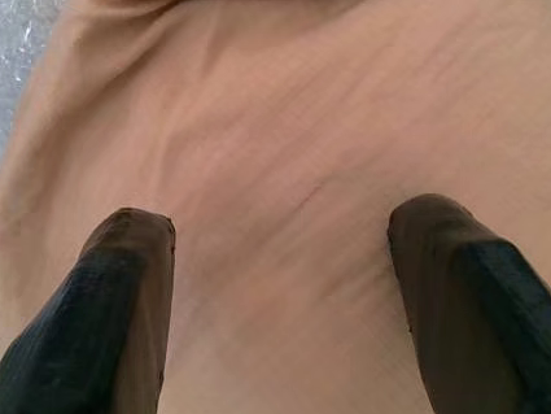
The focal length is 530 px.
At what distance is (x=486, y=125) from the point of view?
0.113 meters

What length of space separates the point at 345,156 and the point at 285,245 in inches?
0.89

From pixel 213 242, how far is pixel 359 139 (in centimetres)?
3.9

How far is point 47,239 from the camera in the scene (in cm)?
13.1

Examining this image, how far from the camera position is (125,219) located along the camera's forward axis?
92 mm

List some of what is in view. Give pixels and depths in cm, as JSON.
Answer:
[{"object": "tan garment", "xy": [288, 75], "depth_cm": 11.4}]

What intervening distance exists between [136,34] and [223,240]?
0.051m

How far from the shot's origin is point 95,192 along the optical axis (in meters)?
0.126

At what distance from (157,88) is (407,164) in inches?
2.34

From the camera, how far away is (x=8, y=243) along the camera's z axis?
12.8 cm

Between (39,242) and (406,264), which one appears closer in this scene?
(406,264)

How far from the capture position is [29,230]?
0.420 feet

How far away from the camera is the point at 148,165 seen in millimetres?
124

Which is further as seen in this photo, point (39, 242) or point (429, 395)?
point (39, 242)

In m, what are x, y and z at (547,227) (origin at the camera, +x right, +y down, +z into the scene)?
(0.056, 0.004, 0.111)

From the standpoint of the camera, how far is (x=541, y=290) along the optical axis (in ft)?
0.224

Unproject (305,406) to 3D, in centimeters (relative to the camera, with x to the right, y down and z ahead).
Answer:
(0.6, 4.2, 11.3)
